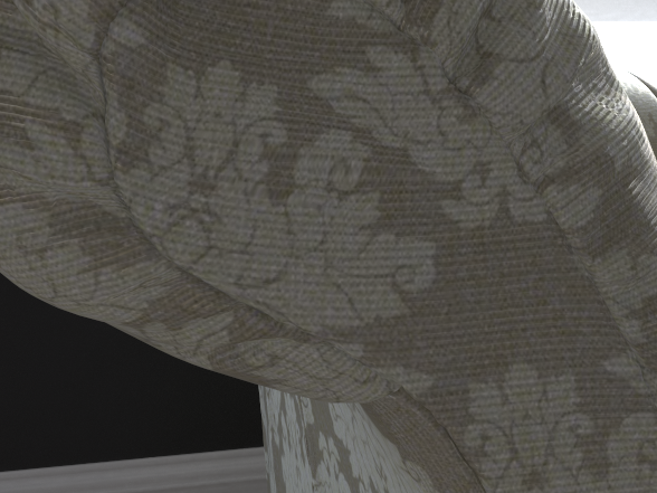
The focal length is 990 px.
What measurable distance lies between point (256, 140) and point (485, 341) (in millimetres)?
115

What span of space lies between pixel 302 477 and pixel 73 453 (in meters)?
1.37

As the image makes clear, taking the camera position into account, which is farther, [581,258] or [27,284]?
[581,258]

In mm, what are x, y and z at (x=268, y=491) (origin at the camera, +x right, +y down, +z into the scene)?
(-64, 260, 1053)

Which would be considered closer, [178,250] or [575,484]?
[178,250]

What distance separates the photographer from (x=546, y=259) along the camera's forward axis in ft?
1.25

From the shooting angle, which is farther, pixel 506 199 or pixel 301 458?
pixel 301 458

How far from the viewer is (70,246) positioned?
0.35m

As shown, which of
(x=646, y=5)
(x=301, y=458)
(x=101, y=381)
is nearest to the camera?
(x=301, y=458)

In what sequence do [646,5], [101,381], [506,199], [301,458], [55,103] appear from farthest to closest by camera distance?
[646,5] → [101,381] → [301,458] → [506,199] → [55,103]

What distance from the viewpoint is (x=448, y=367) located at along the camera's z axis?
1.23 ft

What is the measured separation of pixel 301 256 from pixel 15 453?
1722 millimetres

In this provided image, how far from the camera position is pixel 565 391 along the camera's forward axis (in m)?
0.38

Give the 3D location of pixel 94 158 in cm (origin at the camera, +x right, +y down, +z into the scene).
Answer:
(-8, -3, 34)

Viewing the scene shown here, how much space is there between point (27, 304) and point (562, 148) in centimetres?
169

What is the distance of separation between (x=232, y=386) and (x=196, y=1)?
1720 mm

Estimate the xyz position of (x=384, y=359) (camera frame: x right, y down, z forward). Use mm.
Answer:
(21, 42, 373)

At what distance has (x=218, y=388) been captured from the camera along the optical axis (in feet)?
6.62

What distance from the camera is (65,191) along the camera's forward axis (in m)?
0.34

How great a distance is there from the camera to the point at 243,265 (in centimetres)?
36

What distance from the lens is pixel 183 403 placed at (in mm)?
2003

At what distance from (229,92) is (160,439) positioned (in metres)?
1.72

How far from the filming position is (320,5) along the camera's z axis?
360 millimetres
